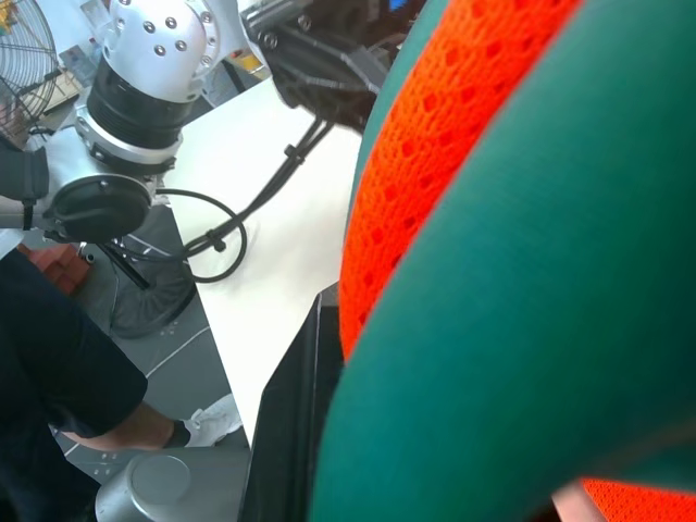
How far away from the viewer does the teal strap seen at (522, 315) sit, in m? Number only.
0.047

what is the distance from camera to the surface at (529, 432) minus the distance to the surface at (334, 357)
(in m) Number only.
-0.022

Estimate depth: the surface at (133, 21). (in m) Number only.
0.212

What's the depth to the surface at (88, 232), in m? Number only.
0.278

